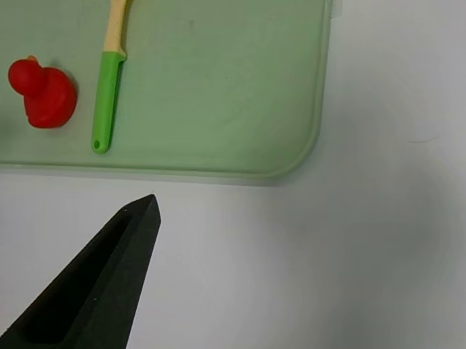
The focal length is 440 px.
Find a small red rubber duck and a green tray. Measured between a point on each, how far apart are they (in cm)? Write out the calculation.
Small red rubber duck: at (42, 84), depth ≈ 33.1 cm
Green tray: at (225, 40), depth ≈ 31.1 cm
Gap across the image ≈ 14.4 cm
Depth gap = 33.1 − 31.1 = 2.0 cm
Distance = √(gap across the image² + depth gap²) = √(14.4² + 2.0²) = 14.5 cm
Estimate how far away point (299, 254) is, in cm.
27.6
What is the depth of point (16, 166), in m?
0.359
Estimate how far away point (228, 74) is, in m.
0.307
